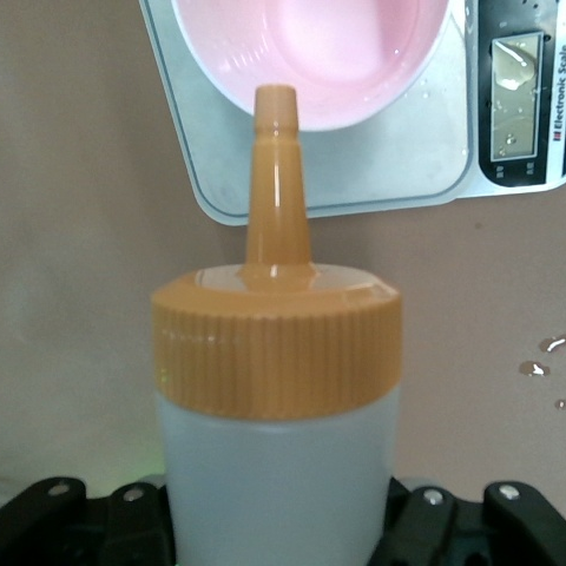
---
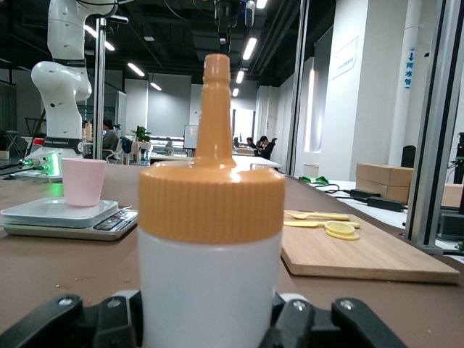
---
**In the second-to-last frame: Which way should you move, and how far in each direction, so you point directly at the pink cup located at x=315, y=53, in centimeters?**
right: 0.6, up: 15.5

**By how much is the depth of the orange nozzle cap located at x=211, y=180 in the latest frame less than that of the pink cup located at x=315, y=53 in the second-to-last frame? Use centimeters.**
10.9

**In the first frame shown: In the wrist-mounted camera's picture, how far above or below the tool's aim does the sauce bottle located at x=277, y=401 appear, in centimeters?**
up: 4.6

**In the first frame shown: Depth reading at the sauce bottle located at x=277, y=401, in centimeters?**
8.7

